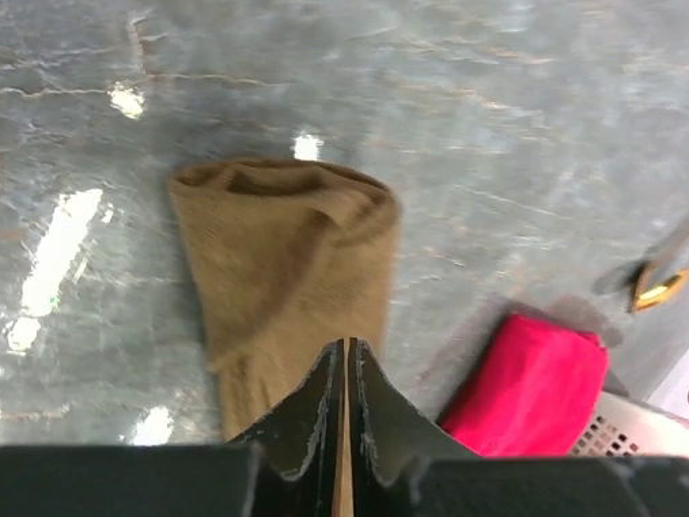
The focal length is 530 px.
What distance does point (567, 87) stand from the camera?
0.267 m

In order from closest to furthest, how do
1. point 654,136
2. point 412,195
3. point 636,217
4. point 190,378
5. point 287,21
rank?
1. point 287,21
2. point 190,378
3. point 412,195
4. point 654,136
5. point 636,217

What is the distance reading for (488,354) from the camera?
1.217ft

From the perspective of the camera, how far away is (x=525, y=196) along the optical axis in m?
0.295

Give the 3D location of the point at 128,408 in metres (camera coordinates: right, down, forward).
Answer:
(-0.083, 0.058, 0.203)

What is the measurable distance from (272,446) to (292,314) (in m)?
0.110

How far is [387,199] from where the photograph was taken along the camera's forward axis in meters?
0.172

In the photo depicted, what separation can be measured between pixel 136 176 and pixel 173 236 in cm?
2.5

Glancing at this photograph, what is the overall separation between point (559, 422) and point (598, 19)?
333 millimetres

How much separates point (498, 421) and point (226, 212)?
0.888 feet

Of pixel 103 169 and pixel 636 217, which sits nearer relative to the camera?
pixel 103 169

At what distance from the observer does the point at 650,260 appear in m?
0.477

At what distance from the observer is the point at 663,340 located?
67.5cm

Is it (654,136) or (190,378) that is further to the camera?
(654,136)

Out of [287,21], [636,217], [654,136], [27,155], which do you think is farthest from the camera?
[636,217]

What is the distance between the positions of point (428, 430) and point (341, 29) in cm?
13.8

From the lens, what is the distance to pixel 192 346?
20.7cm

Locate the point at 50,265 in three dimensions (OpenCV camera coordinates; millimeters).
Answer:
(-87, 2, 158)

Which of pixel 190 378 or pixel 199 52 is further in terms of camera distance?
pixel 190 378

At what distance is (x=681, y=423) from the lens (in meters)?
0.502

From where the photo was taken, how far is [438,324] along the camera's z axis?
0.310 meters

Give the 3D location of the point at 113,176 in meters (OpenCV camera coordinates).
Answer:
(-0.067, -0.024, 0.157)

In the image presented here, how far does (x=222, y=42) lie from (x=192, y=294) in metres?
0.087
